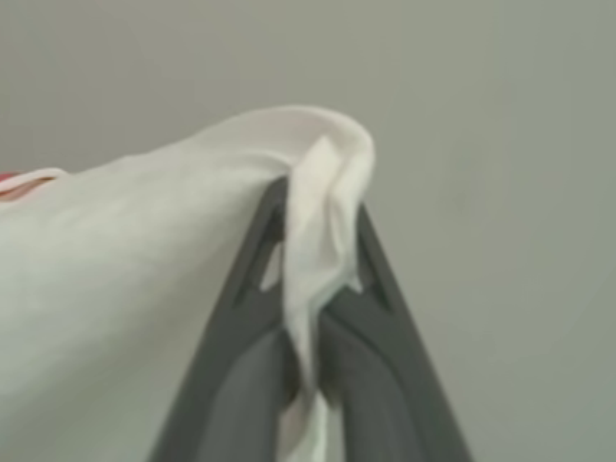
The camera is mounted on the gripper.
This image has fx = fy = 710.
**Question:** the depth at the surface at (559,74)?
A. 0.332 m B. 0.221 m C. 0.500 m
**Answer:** A

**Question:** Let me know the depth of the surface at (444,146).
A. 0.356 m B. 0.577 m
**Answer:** A

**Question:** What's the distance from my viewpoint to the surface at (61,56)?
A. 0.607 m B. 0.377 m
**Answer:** B

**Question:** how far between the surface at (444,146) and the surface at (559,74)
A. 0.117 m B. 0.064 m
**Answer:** B

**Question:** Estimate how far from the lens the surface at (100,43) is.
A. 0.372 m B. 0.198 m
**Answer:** A

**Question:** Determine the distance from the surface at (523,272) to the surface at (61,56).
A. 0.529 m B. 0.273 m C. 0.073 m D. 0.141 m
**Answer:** B

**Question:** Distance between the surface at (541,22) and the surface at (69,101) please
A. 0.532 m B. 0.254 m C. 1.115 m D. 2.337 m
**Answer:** B

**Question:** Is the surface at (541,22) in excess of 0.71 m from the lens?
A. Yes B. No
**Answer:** B

